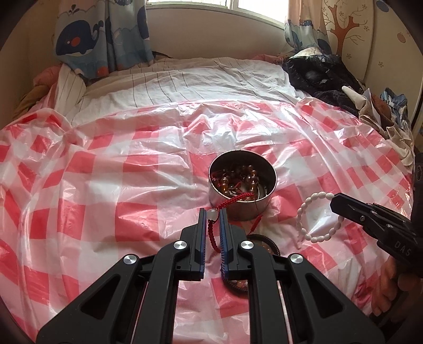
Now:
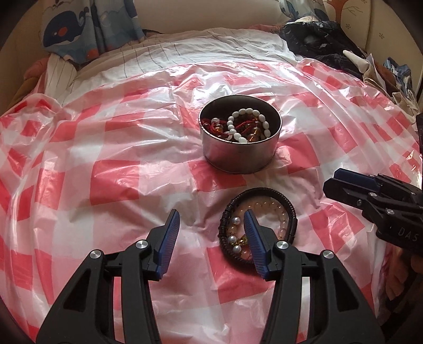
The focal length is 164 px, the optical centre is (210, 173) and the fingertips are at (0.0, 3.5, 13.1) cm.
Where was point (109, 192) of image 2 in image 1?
[132, 233]
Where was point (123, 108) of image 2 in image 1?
[137, 147]
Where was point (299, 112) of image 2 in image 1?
[293, 163]
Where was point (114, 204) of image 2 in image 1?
[138, 243]
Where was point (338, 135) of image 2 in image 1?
[325, 184]
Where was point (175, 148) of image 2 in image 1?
[186, 195]
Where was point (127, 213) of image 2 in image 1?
[150, 251]
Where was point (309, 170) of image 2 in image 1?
[295, 218]
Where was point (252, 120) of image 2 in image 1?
[251, 176]
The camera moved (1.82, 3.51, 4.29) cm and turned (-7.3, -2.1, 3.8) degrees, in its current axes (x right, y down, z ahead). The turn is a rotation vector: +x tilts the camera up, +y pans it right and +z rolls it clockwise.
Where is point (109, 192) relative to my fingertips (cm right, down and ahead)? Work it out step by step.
In image 1: (132, 233)
Lens distortion: too large to triangulate
Depth by eye ≈ 13.8 cm
Right of the camera ≈ -10.0 cm
Down from the camera ≈ 1.9 cm
Offset = (right, down, depth) - fingertips = (-10.0, 1.9, 13.8) - (0.0, 3.5, 13.1) = (-10.0, -1.6, 0.7) cm
If I closed now, would that point be between the fingertips? no
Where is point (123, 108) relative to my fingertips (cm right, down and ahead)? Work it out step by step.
In image 1: (137, 147)
Lens distortion: too large to triangulate
Depth by eye ≈ 23.5 cm
Right of the camera ≈ -14.9 cm
Down from the camera ≈ -11.0 cm
Offset = (right, down, depth) - fingertips = (-14.9, -11.0, 23.5) - (0.0, 3.5, 13.1) = (-14.9, -14.5, 10.4) cm
If I closed now, would that point be between the fingertips? no
